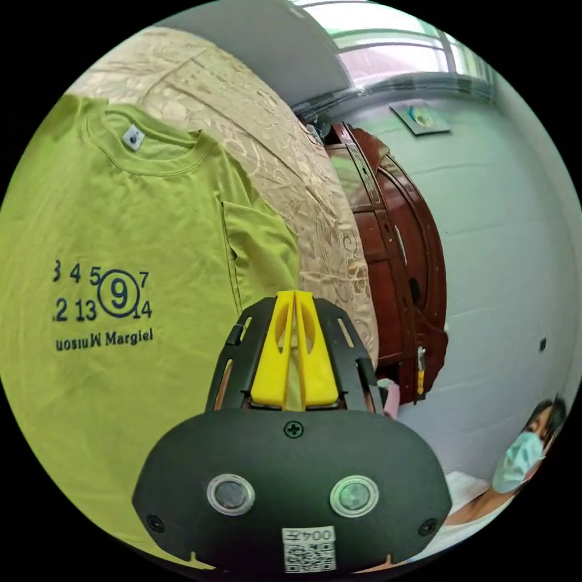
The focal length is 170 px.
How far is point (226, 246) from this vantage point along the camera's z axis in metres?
0.31

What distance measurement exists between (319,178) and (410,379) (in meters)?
1.77

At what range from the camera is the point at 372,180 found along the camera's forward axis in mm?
1295

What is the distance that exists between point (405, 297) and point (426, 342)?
0.50 metres

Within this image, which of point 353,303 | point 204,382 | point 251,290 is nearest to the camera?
point 204,382

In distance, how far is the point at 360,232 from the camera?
127.6 centimetres

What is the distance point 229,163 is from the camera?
33.2 cm

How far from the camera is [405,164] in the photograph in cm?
130.8

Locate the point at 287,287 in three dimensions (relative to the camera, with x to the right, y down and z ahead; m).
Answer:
(-0.018, -0.022, 0.432)

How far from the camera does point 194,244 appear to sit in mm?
254

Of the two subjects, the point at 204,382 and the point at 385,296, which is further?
the point at 385,296

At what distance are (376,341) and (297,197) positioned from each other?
3.522 ft

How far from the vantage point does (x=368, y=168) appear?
4.313 ft

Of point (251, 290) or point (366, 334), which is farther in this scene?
point (366, 334)

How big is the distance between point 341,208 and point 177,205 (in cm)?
122.5

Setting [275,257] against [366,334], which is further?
[366,334]

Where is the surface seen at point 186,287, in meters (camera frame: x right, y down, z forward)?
(-0.166, -0.012, 0.231)

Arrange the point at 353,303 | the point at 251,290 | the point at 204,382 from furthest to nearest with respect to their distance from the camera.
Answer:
1. the point at 353,303
2. the point at 251,290
3. the point at 204,382

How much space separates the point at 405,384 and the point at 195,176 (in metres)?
1.74

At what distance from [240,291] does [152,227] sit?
0.20 meters

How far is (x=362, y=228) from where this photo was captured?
4.183 feet

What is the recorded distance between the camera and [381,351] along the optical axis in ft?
3.91

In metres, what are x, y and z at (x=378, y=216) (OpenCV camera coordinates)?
(0.715, -0.676, 1.253)
